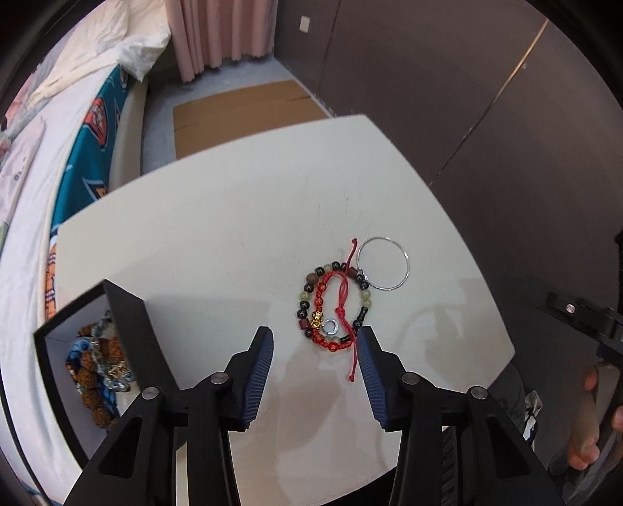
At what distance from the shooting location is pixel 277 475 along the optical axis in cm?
13.4

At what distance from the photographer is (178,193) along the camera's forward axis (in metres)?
0.204

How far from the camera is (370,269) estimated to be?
0.205 metres

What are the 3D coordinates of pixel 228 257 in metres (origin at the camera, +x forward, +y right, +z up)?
(0.191, -0.071, 0.011)

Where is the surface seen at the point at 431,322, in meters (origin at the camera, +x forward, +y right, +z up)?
(0.195, 0.107, -0.047)

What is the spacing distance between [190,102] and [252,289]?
126.1 centimetres

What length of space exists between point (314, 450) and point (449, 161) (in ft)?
2.266

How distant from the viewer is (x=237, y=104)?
2.957 ft

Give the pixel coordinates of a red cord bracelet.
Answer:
[342, 300]

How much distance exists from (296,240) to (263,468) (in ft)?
0.632

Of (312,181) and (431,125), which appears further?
(431,125)

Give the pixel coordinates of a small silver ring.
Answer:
(332, 326)

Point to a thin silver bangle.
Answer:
[384, 263]

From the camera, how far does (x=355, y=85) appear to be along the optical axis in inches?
27.87

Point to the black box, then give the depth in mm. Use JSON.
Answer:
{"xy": [129, 312], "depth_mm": 130}

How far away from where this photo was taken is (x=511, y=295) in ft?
1.553

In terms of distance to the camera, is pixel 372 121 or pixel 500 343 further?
pixel 372 121

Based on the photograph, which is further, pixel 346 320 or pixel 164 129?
pixel 164 129

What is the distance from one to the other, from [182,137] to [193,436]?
1.103 metres

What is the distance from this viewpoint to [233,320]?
0.175 meters

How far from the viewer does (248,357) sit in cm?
9.7
